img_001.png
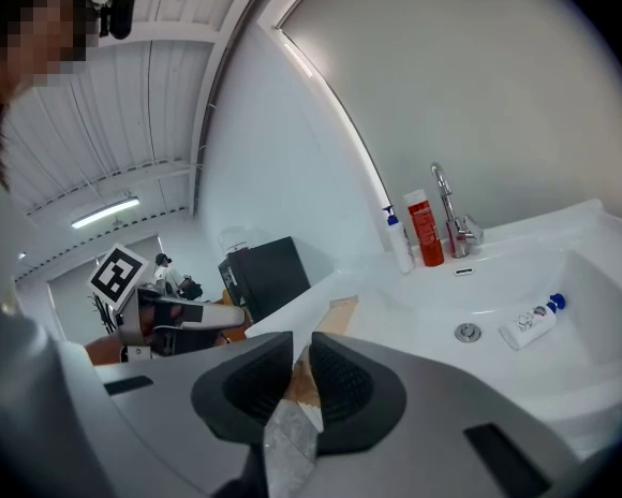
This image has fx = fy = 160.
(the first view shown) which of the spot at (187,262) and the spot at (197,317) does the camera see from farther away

The spot at (187,262).

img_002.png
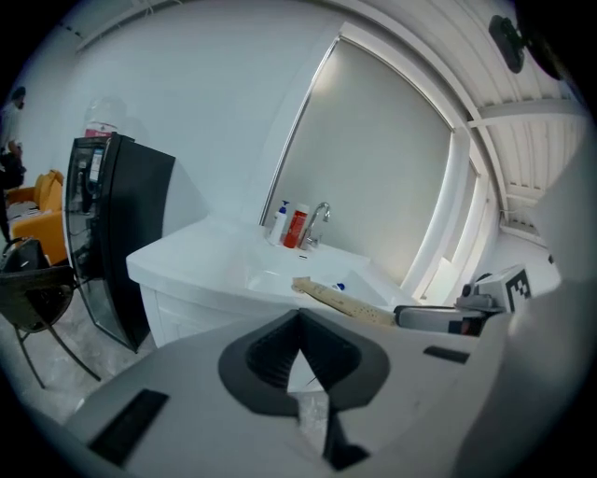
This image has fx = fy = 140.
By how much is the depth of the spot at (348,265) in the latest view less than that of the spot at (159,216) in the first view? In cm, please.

205.7 cm.

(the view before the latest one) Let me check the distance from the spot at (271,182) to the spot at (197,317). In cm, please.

95.8 cm.

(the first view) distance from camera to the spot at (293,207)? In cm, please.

89.4 cm.

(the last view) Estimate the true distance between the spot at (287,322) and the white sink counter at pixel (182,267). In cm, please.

30.1 cm.

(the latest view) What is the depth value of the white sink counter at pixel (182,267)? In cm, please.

25.8 cm.

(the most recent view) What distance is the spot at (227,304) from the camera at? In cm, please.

25.4 cm.

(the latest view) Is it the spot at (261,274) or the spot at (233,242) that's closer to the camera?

The spot at (233,242).

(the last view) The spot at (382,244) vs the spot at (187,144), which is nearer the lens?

The spot at (187,144).

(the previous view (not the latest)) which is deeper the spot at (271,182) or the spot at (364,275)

The spot at (271,182).

